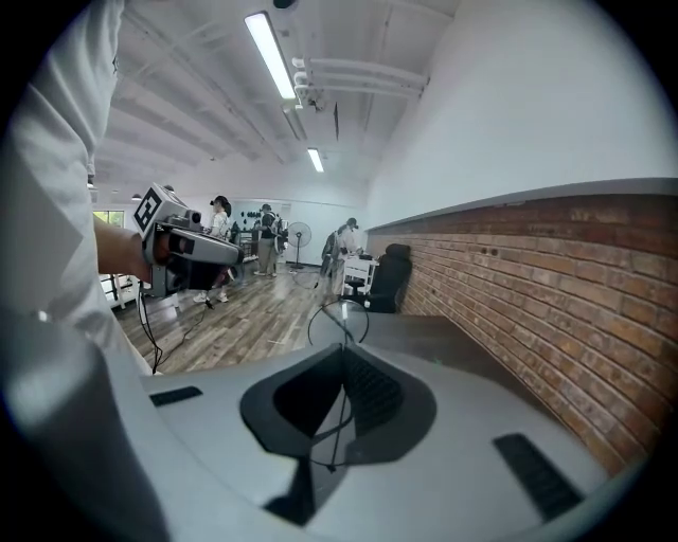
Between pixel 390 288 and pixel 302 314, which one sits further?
pixel 302 314

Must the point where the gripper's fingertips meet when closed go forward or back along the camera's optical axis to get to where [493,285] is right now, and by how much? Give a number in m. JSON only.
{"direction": "forward", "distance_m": 0.494}

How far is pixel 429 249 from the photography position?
4.171 ft

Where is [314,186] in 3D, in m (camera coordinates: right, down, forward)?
(-0.974, -2.494, 4.731)

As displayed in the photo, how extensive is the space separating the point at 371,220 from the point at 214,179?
17.373ft

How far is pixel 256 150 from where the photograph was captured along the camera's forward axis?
12.514ft

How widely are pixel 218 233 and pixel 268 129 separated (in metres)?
2.866

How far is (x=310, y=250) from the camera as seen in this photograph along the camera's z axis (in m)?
5.173

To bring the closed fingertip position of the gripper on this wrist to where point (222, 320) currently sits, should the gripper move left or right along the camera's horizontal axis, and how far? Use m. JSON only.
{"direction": "left", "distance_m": 1.541}

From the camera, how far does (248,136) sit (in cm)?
298.6

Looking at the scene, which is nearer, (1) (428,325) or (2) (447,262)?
(1) (428,325)

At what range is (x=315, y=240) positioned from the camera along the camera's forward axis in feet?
16.800

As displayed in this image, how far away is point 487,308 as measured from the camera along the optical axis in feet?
1.999

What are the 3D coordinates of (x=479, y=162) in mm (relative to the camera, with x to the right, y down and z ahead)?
(645, -494, 548)

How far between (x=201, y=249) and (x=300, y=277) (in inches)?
156.57

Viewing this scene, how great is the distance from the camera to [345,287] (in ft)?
7.903

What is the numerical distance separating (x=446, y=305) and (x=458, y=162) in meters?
0.897

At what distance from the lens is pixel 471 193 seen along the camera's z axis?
2.050 feet

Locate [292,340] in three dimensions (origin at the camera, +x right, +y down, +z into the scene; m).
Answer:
(-0.571, 0.831, 1.619)

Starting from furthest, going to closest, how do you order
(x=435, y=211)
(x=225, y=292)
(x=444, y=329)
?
(x=225, y=292), (x=435, y=211), (x=444, y=329)

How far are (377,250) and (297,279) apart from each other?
204.2 cm

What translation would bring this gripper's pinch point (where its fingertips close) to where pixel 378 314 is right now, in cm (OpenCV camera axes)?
(20.0, 23.1, 76.8)

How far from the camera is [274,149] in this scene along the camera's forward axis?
3.627 meters

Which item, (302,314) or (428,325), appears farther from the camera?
(302,314)

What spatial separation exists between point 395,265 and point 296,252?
406.4cm

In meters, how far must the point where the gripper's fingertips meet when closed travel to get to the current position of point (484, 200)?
0.866

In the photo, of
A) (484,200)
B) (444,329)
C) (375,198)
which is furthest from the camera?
(375,198)
